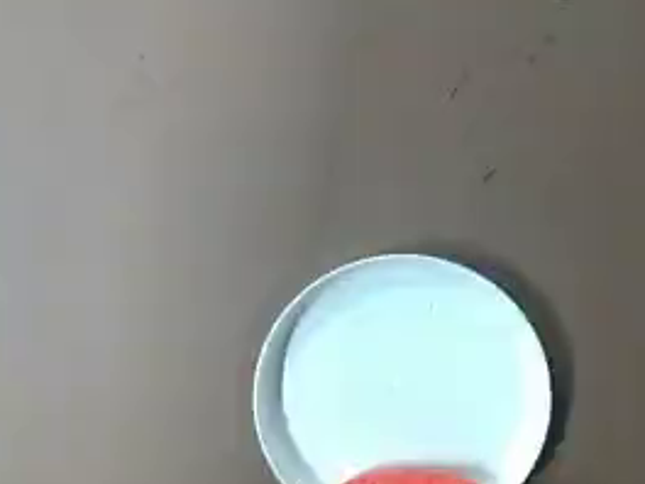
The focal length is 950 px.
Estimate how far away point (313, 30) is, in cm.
57.6
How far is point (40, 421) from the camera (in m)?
0.605
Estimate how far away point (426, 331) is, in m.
0.592
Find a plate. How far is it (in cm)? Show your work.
Location: (404, 360)
Edges: (254, 388), (550, 384)
Span in the image = sqrt((550 - 254)^2 + (388 - 384)^2) = 296 px
Real span: about 18.3 cm
Depth = focal length * real span / span in the image = 950 * 18.3 / 296 = 58.7 cm
